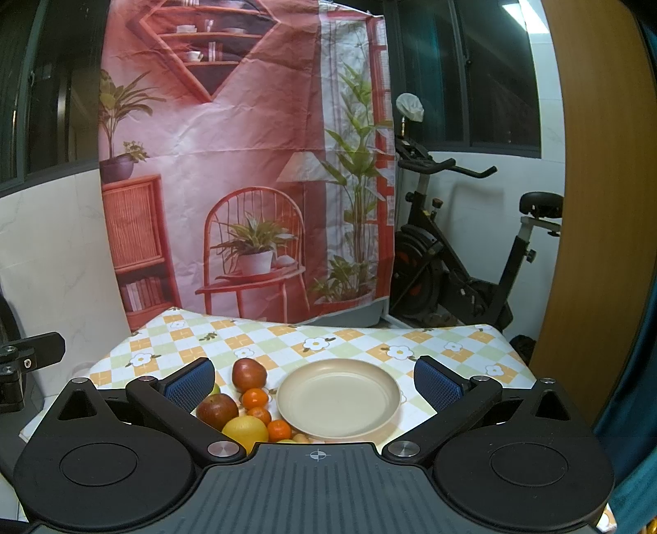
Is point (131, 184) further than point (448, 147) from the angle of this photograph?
No

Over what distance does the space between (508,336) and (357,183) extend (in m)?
1.107

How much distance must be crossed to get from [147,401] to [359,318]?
1.510m

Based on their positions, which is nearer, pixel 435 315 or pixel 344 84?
pixel 344 84

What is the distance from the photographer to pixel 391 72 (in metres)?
1.666

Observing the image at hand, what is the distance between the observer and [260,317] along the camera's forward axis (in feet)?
4.093

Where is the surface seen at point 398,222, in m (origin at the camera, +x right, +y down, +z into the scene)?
(0.448, -0.344, 1.563)

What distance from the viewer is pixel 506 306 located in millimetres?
1157

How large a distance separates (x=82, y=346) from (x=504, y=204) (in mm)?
2156

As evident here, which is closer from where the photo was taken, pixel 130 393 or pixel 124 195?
pixel 130 393

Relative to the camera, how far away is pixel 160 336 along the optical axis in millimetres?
692

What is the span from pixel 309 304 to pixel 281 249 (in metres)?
0.290

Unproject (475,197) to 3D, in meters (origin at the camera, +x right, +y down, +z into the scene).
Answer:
(0.851, -0.477, 1.412)

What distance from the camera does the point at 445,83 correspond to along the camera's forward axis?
4.844 feet

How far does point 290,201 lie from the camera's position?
1.165 m

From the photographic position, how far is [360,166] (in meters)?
1.282

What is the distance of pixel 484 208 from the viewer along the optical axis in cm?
137.8

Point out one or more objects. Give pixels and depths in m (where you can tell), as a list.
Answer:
- large yellow citrus fruit (245, 430): 0.362 m
- wrinkled pink-red printed backdrop (242, 156): 1.011 m
- wooden door panel (604, 205)
- black exercise bike (448, 257): 1.350 m
- dark red apple (249, 374): 0.481 m
- tabletop (361, 343): 0.656 m
